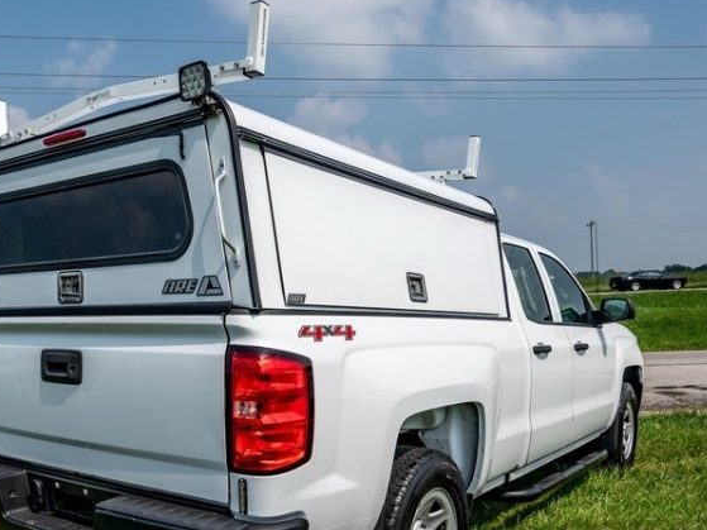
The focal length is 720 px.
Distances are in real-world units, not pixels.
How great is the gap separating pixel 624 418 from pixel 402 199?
378cm

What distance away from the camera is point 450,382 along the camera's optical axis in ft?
12.0

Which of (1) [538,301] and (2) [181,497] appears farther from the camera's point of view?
(1) [538,301]

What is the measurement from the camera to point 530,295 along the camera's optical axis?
17.1 ft

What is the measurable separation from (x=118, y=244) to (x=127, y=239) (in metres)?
0.07

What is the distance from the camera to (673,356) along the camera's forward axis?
16589 millimetres

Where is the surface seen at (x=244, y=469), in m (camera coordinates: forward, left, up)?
(2.58, 0.40, -0.75)

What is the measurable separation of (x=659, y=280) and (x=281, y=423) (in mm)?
53824

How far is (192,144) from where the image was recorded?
2.87m

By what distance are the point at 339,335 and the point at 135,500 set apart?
1073mm

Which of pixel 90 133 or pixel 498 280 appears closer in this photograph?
pixel 90 133

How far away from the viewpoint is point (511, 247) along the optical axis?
5.18 m

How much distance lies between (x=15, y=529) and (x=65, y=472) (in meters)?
0.36

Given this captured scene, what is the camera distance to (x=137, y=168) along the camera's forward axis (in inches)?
121

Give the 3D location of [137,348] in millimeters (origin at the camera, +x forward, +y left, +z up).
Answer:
(2866, 887, -339)

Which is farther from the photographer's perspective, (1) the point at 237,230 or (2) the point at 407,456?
(2) the point at 407,456

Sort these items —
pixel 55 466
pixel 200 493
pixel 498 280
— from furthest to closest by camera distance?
pixel 498 280
pixel 55 466
pixel 200 493

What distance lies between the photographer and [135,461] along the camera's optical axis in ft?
9.42

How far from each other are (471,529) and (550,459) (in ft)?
2.64

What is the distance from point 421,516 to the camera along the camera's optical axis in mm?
3409

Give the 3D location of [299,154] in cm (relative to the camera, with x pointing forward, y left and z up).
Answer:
(312, 24, 47)

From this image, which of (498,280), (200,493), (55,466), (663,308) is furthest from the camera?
(663,308)

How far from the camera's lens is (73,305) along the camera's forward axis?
317 cm
